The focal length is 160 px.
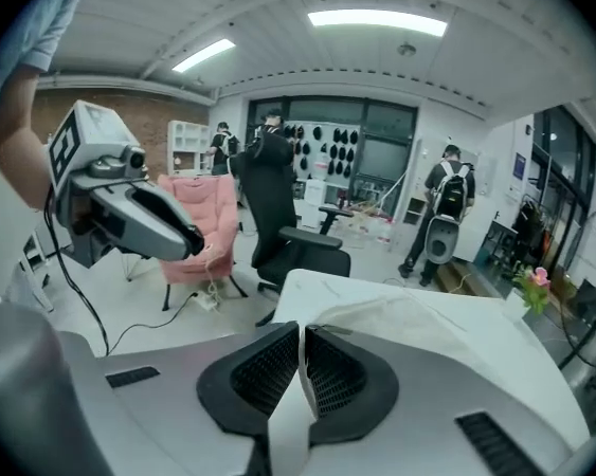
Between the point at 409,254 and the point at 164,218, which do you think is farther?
the point at 409,254

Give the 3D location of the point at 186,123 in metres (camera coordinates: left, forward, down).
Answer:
(2.438, 2.712, -2.539)

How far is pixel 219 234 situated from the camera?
101.2 centimetres

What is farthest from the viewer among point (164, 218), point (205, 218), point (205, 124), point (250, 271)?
point (205, 124)

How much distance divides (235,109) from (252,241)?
3.24 metres

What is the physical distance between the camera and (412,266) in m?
1.66

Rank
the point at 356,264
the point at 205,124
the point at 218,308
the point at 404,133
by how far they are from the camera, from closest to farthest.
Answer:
the point at 218,308, the point at 356,264, the point at 404,133, the point at 205,124

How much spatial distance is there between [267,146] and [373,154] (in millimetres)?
2706

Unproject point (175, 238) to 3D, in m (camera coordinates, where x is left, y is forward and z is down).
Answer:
(0.104, 0.118, -0.001)

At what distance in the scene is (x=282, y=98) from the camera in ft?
9.45

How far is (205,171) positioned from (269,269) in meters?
3.79

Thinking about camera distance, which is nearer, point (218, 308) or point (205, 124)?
point (218, 308)

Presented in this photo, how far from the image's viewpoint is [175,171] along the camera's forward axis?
2845mm

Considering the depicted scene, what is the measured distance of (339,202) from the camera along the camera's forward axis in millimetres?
2998

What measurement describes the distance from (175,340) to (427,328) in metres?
1.22

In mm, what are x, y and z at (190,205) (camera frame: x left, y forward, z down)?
(889, 1177, -273)

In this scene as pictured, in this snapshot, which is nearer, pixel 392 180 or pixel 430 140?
pixel 430 140

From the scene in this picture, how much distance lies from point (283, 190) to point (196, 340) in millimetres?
1078

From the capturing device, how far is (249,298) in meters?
1.17

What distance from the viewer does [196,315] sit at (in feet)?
3.08

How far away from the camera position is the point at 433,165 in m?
1.72

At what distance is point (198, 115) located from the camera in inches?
115.79

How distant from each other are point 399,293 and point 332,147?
10.616 ft
